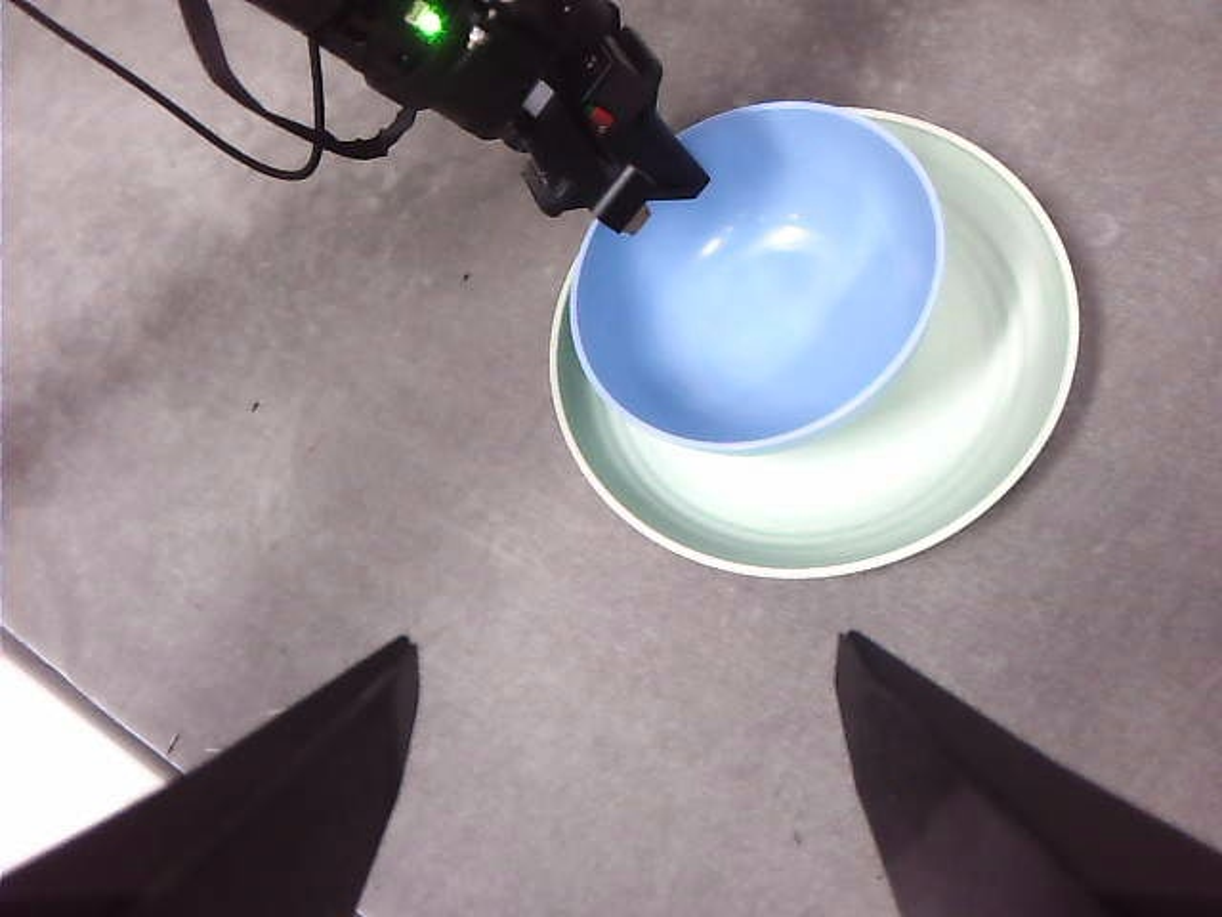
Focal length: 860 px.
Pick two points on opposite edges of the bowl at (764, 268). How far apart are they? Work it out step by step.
Physical span ≈ 14.0 cm
Edge pixels: (629, 416), (898, 141)
Span in pixels = √((898 − 629)² + (416 − 141)²) = 385 px
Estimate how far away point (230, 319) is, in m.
0.45
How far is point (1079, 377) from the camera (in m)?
0.33
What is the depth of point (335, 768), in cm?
9.4
